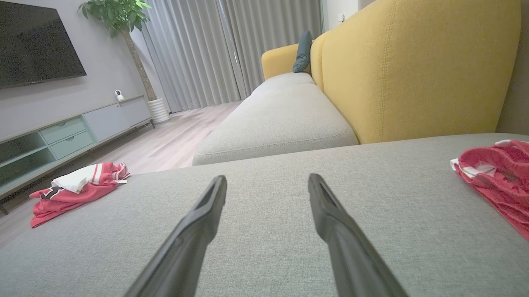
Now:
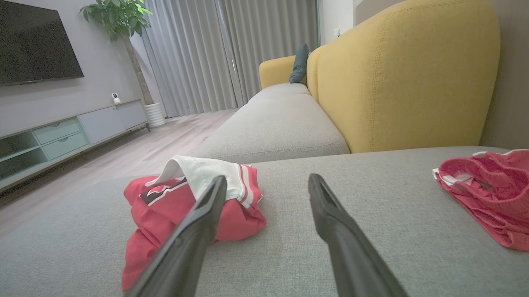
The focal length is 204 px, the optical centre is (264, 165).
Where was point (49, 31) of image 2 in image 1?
[49, 31]
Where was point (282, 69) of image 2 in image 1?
[285, 58]
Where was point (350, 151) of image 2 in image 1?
[359, 141]
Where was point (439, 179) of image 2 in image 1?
[459, 171]
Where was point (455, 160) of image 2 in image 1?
[476, 149]
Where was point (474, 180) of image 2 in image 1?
[497, 171]
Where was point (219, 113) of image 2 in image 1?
[223, 106]
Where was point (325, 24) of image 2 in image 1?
[328, 9]
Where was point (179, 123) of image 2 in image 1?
[183, 117]
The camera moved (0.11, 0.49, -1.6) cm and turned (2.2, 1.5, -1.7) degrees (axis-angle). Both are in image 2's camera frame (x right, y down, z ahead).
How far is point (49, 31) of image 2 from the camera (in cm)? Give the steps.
Same point in image 1: (49, 31)
Lens distortion: too large to triangulate
Depth by eye ~ 198.1 cm
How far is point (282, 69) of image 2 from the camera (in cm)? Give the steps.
Same point in image 1: (285, 58)
Lens distortion: small
Without the rotation = (285, 58) rotated by (-2.2, -1.5, 1.7) degrees = (282, 69)
Shift in x = 282 - 282 = 0 px, too small to triangulate
Depth by eye ~ 261.2 cm
